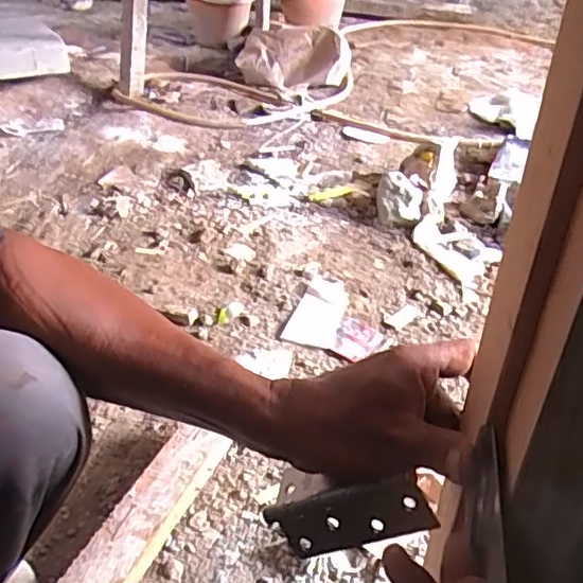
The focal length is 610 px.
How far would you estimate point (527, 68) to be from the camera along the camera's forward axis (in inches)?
90.17

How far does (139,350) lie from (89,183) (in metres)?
1.097

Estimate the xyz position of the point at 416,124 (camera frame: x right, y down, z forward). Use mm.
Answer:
(387, -518, 1889)

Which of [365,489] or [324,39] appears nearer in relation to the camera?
[365,489]

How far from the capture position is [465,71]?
2315 millimetres

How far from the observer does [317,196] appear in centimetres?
144.4

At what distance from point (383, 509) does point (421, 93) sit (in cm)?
191.9

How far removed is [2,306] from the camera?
1.221 ft

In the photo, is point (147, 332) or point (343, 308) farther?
point (343, 308)

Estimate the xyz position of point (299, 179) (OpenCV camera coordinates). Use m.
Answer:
(0.019, -0.274, 1.489)

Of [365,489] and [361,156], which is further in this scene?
[361,156]

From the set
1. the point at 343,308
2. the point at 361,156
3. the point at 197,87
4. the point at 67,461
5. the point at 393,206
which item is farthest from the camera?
the point at 197,87

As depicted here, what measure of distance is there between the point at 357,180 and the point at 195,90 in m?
0.605

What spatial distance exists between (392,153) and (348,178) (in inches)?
9.07

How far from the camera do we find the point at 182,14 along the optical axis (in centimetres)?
240.8

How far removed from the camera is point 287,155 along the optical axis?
5.233 ft

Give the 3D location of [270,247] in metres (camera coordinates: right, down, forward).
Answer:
(-0.042, -0.090, 1.241)

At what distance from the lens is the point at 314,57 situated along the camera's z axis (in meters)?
1.895

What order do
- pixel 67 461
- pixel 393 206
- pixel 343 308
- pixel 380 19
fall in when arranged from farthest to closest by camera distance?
pixel 380 19 → pixel 393 206 → pixel 343 308 → pixel 67 461

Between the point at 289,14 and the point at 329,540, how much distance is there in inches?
87.20

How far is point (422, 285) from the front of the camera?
3.857 feet

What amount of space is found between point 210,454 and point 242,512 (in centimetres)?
7.8

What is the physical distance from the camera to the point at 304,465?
0.363 meters
